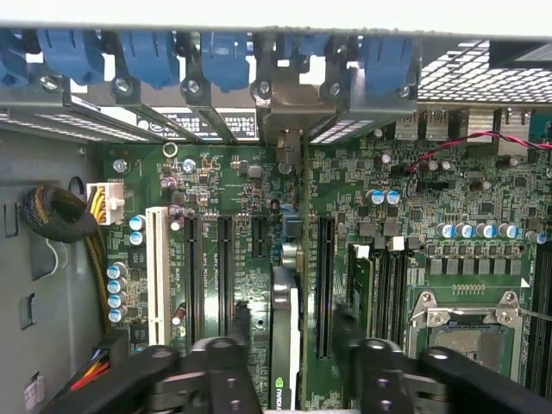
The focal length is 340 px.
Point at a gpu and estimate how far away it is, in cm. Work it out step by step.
Pixel: (285, 346)
Opposite edges: (271, 337), (299, 337)
Size in pixels = 299 - 271 = 28 px
True size ≈ 1.2 cm
Depth = focal length × true size / size in pixels = 340 × 1.2 / 28 = 14.6 cm
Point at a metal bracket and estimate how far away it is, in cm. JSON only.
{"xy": [289, 107], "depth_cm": 10.0}
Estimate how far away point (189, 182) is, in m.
0.207
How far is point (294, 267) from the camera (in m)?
0.155
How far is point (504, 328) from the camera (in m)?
0.221
